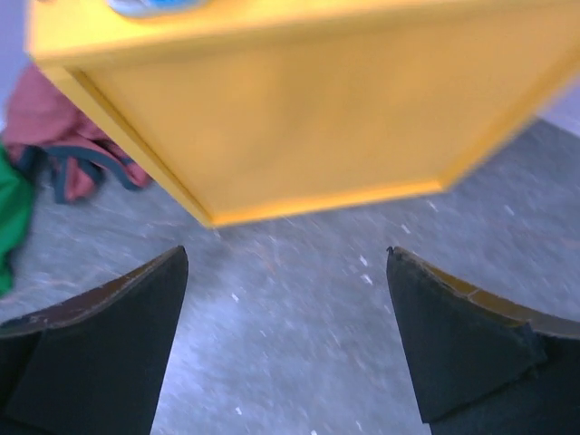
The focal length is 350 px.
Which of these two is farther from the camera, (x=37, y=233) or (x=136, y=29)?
(x=37, y=233)

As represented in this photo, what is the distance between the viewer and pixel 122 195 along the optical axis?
51.7cm

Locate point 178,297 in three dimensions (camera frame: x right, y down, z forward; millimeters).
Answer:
(-44, 31, 138)

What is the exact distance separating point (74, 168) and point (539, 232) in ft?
2.166

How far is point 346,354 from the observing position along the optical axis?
453 mm

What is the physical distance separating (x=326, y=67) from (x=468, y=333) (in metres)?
0.178

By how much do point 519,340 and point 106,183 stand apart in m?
0.561

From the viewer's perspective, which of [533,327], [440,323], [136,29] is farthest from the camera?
[136,29]

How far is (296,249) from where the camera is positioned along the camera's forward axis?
0.491 metres

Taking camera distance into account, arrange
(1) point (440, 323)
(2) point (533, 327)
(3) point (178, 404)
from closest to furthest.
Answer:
(2) point (533, 327) → (1) point (440, 323) → (3) point (178, 404)

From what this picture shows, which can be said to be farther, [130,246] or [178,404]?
[130,246]

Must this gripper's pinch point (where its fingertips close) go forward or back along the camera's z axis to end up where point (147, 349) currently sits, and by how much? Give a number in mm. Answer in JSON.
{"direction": "back", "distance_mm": 41}

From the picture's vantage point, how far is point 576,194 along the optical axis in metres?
0.504

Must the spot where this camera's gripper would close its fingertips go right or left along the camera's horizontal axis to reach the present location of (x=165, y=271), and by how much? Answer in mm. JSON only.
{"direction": "left", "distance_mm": 42}

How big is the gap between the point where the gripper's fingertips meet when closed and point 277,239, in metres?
0.346

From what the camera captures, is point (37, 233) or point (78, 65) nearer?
point (78, 65)

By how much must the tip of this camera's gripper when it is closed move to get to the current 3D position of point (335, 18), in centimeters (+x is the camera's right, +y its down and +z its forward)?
(2.4, -11.6, 2.4)

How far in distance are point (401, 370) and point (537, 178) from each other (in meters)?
0.340

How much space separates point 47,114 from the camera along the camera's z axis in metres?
0.468

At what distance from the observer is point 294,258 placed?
487mm

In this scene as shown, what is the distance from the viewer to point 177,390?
0.445 meters

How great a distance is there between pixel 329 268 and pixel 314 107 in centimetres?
27.3

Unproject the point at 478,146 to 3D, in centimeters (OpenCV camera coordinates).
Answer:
(20.7, -7.9, 38.4)

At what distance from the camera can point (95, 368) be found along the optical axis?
0.080 metres

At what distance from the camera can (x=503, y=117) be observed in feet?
1.085

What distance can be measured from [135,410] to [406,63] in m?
0.231

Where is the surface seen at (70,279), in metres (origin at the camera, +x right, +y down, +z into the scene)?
(-0.305, 0.085, 0.486)
